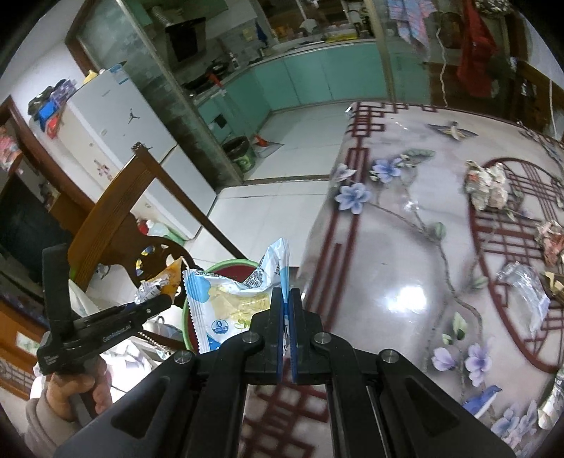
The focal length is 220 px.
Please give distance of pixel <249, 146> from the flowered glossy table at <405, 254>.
It comes to 1.86 metres.
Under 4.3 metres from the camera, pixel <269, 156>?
yes
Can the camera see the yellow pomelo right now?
no
